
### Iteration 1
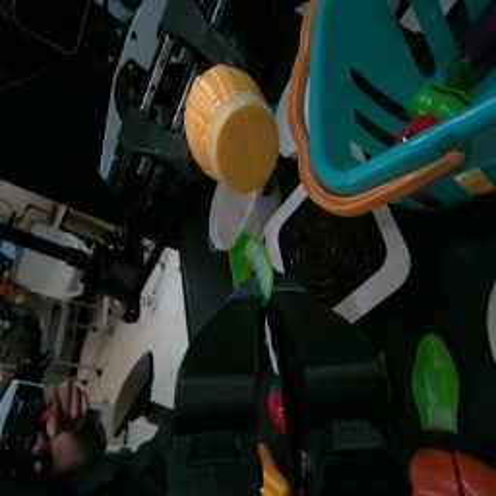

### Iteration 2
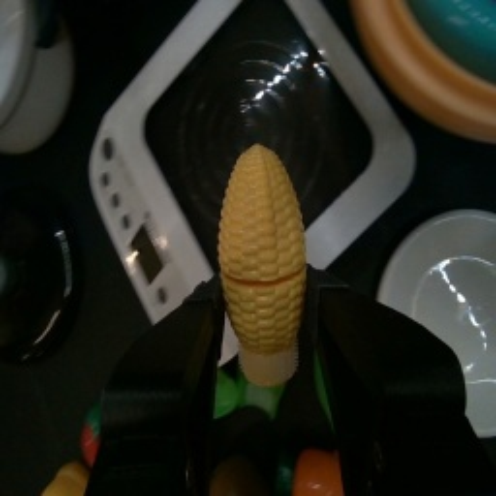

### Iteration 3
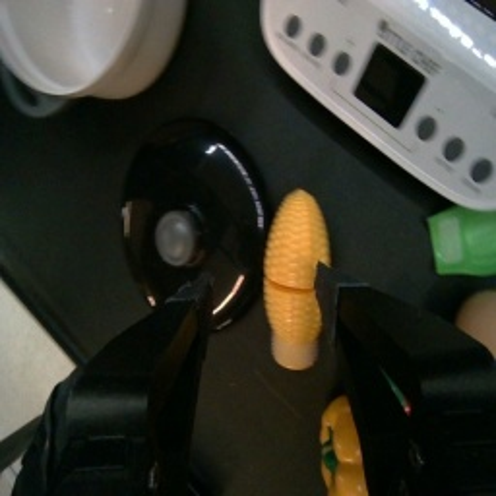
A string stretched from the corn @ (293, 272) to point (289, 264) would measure 0.4 cm.
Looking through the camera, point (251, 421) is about 23.5 cm away.
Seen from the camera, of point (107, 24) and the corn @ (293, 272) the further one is point (107, 24).
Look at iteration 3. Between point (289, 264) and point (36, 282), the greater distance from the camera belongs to point (36, 282).
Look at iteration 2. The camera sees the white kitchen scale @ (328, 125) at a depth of 21.8 cm.
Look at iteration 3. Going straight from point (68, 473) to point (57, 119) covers 25.5 cm.
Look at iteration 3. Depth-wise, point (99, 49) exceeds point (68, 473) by 14.9 cm.
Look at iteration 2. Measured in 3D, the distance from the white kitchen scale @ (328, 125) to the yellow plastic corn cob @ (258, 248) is 13.3 cm.
